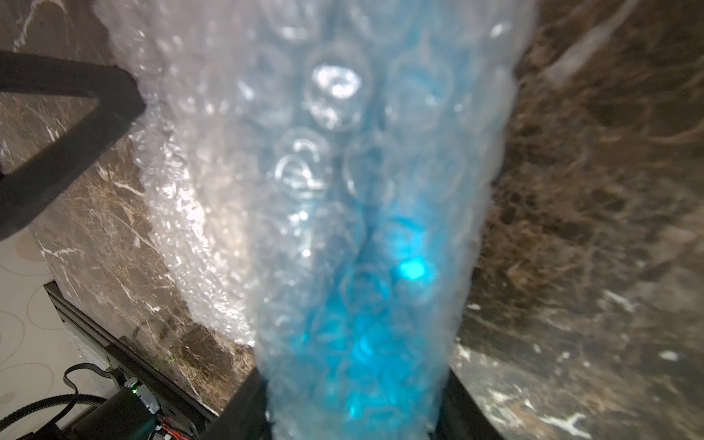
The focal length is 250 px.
What's the distance between point x=164, y=266 and point x=110, y=340, in millimeters?
=> 272 millimeters
camera to point x=110, y=340 distance pls
Measure in millimeters.
=> 347 millimeters
Say the depth of point x=185, y=411. Measure in millimeters.
=> 276 millimeters
How do point x=164, y=266 and point x=594, y=204 compare, which is closer to the camera?
=> Point x=594, y=204
depth of point x=613, y=117
Measure in millimeters.
=> 61 millimeters
